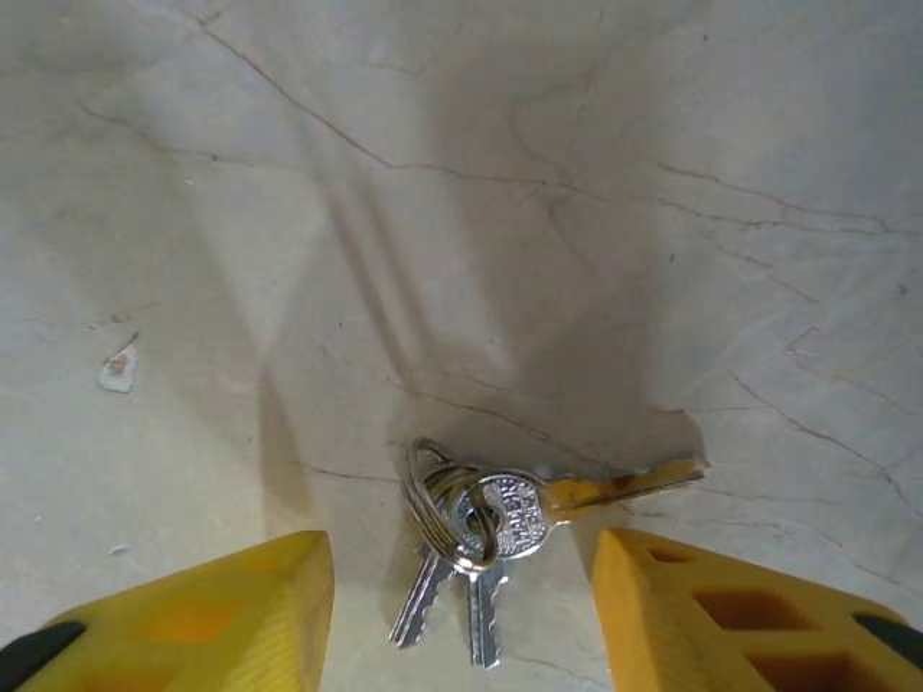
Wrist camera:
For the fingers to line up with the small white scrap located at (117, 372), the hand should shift 5.6 cm left.
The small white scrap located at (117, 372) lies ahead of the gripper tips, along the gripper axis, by 1.1 cm.
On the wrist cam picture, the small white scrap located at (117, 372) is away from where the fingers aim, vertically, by 2.9 cm up.
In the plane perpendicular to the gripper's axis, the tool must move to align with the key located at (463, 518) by 0.0 cm left and 0.9 cm up.
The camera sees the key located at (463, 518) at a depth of 8.9 cm.
